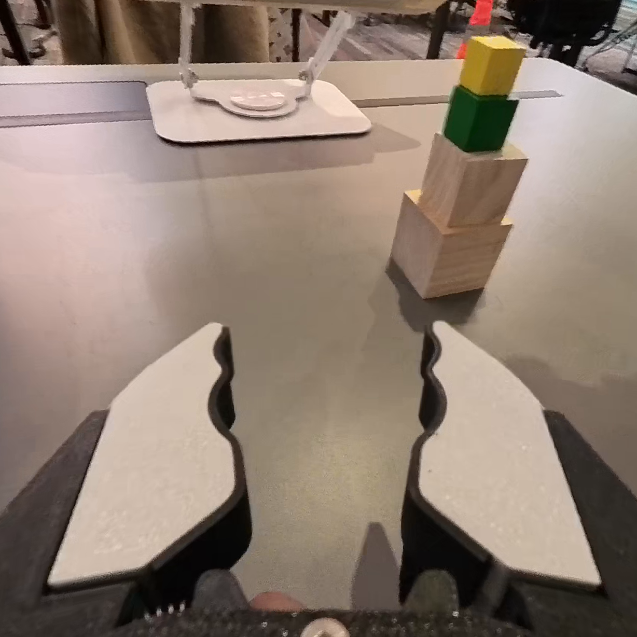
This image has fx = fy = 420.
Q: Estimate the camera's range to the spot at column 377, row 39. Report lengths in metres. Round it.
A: Looks like 3.94 metres.
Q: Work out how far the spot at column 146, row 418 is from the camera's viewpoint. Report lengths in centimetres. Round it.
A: Approximately 9 centimetres.
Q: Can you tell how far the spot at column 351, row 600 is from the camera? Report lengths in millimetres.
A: About 148 millimetres.
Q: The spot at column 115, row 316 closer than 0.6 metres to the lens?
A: yep
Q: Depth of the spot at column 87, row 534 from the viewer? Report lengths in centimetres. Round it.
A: That's 6 centimetres.
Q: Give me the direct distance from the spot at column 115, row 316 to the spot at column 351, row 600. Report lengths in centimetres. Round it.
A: The distance is about 20 centimetres.
